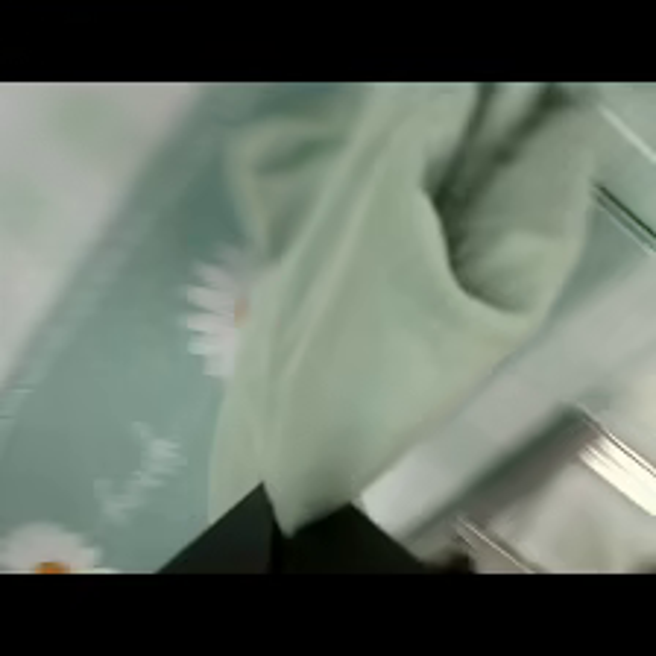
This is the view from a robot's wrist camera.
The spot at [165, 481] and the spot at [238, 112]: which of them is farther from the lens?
the spot at [165, 481]
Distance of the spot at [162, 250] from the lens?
approximately 0.481 m
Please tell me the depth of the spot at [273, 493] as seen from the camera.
approximately 0.182 m
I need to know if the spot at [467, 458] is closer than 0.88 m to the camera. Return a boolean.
true
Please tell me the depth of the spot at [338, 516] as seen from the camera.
approximately 0.161 m
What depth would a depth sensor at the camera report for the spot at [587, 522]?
approximately 0.484 m
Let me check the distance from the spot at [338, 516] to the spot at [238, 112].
approximately 0.334 m
